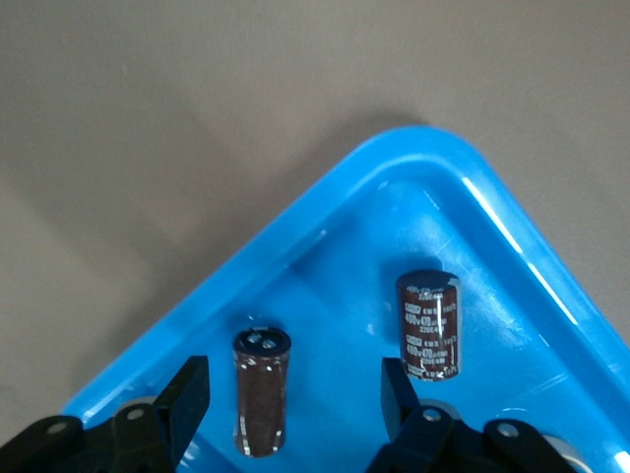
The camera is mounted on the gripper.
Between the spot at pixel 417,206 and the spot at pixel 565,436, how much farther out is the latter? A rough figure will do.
The front-to-back separation from the spot at pixel 417,206 back to the spot at pixel 565,436 is 1 inch.
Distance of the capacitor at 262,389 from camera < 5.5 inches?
no
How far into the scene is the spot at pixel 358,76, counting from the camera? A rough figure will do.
From the lens, the spot at pixel 358,76 is about 7 inches away.
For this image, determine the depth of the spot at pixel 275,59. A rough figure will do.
From the viewpoint of this photo, the spot at pixel 275,59 is 7 inches away.
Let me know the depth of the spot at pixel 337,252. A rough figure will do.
The range from the camera to the spot at pixel 337,252 is 7 inches.
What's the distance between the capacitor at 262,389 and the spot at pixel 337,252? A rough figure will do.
Between the capacitor at 262,389 and the spot at pixel 337,252, the distance is 3 inches.
